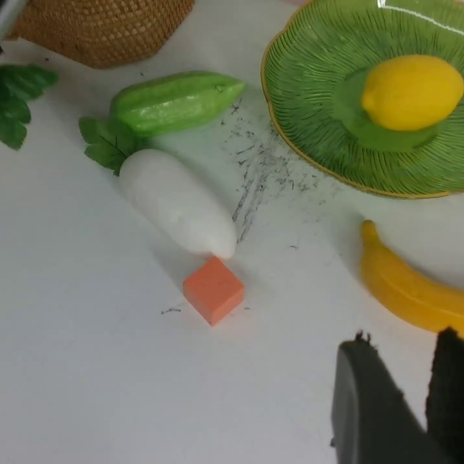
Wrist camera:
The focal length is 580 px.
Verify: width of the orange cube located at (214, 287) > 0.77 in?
Yep.
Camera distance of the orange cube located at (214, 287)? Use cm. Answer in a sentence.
Relative to the camera, the orange cube located at (214, 287) sits at a depth of 46.0 cm.
